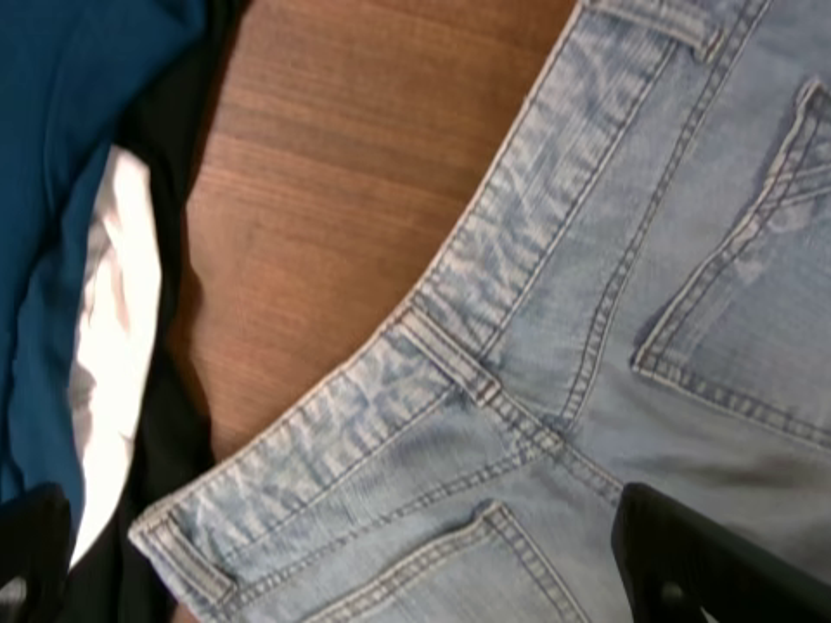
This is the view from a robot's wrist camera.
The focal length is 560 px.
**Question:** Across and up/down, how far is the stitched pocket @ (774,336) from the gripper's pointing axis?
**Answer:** 188mm right; 45mm down

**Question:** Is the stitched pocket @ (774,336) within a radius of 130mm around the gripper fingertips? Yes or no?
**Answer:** No

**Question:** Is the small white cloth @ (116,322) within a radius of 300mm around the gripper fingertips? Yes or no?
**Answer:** Yes

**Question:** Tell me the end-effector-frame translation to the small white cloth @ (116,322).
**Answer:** 97mm left; 36mm down; 141mm forward

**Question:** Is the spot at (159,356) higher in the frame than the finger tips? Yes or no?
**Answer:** Yes

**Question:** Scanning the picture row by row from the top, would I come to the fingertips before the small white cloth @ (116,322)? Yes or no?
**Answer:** No

